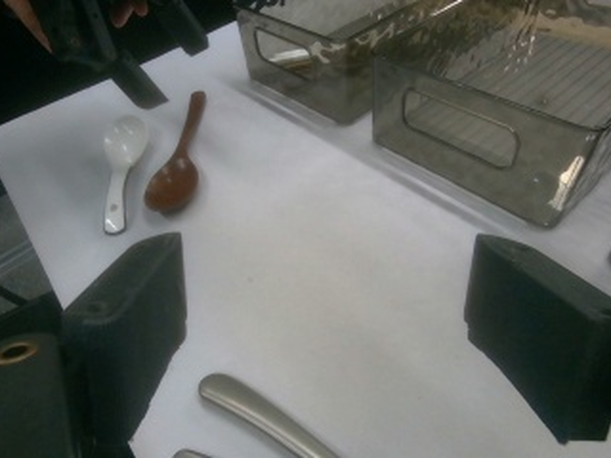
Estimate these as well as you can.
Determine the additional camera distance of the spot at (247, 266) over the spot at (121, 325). 8.2 inches
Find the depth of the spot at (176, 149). 14.0 inches
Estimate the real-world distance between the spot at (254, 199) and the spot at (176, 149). 3.8 inches
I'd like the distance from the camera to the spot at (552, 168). 9.3 inches
